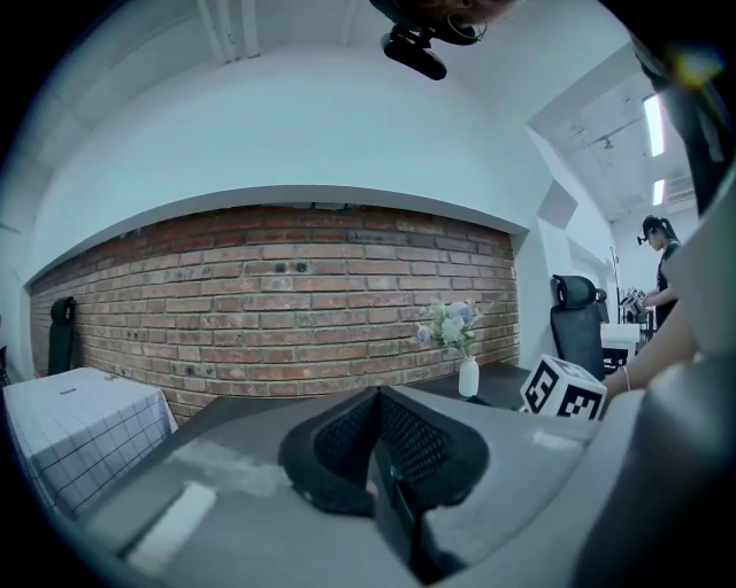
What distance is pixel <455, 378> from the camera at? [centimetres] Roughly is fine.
I'd estimate 61 cm.

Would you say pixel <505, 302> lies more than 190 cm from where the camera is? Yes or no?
No

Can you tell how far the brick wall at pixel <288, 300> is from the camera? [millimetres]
It's roughly 531 mm from the lens.

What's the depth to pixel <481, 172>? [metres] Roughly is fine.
Pixel <481, 172> sits about 0.60 m away.

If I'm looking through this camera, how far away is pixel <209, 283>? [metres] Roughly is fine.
About 0.47 m.

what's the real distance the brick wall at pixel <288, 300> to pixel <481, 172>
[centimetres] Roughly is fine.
The distance is about 96 cm.

